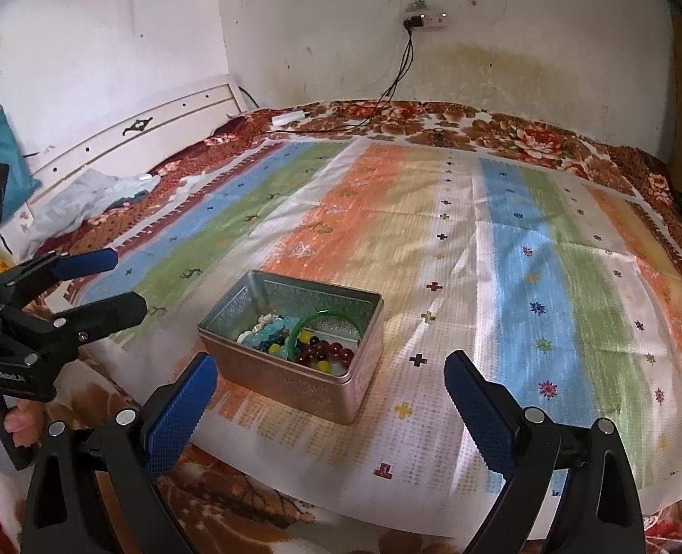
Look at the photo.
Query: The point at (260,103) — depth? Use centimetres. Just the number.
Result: 124.0
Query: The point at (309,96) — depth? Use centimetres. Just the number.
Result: 113.6
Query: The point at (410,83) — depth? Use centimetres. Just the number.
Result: 94.1
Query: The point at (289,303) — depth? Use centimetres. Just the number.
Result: 29.1
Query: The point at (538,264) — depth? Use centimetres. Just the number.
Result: 35.3
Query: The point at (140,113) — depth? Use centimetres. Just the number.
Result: 79.3
